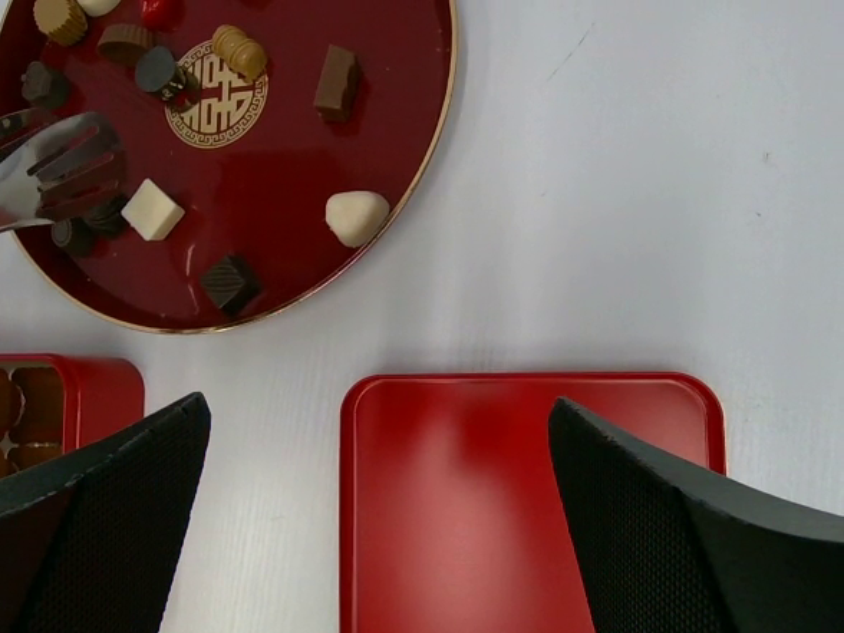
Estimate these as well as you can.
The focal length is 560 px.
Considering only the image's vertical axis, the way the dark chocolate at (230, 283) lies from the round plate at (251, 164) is down.
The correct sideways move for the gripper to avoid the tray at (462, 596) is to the left.
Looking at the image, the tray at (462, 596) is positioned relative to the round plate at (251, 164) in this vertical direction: down.
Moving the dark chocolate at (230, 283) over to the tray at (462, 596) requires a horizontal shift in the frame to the right.
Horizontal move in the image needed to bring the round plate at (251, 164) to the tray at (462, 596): right.
